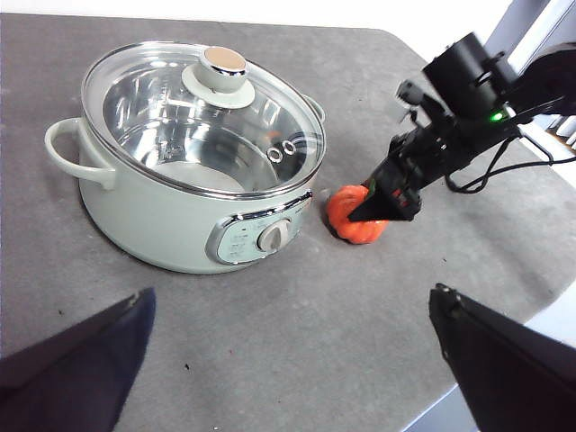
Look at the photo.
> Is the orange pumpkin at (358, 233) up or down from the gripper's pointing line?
down
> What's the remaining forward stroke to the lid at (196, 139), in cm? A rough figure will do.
41 centimeters
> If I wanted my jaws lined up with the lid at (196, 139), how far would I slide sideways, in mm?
125 millimeters to the left
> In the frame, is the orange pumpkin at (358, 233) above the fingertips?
yes
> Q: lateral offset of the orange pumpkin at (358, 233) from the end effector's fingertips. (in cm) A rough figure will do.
8 centimeters to the right
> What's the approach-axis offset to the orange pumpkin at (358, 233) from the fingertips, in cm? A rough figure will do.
38 centimeters
